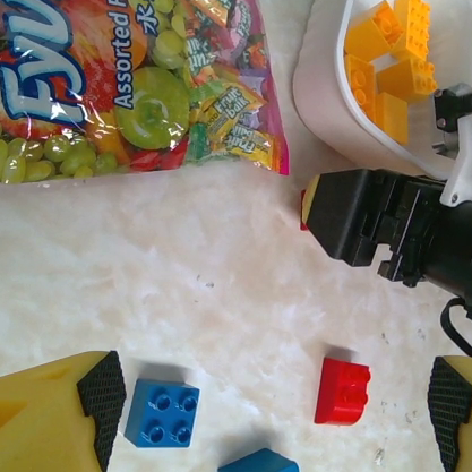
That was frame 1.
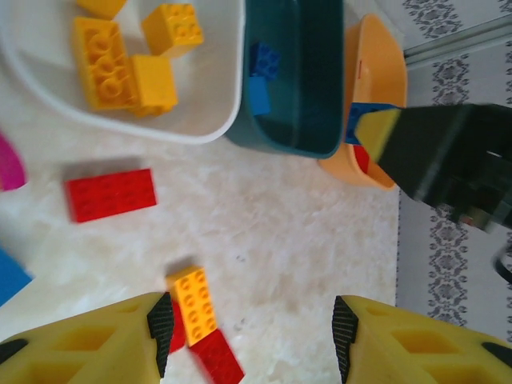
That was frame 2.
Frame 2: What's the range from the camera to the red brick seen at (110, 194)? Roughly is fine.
Estimated at 9 inches.

